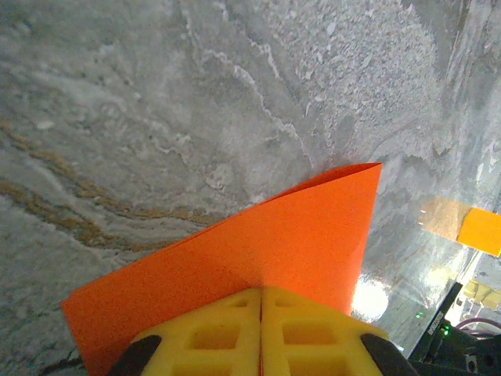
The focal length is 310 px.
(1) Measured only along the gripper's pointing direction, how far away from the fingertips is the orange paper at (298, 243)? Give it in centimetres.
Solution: 1.1 cm
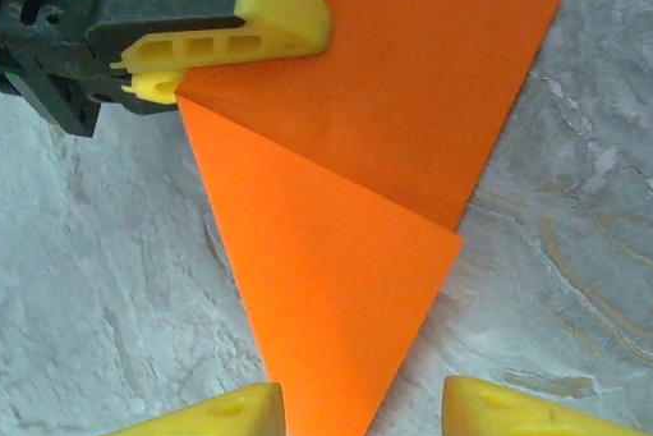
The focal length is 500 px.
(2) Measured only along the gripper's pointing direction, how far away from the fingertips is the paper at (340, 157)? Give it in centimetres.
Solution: 8.0 cm
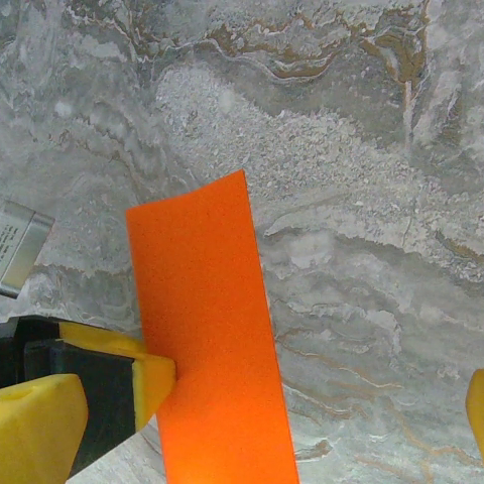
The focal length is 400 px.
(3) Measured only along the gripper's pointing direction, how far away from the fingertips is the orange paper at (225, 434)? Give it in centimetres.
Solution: 8.1 cm
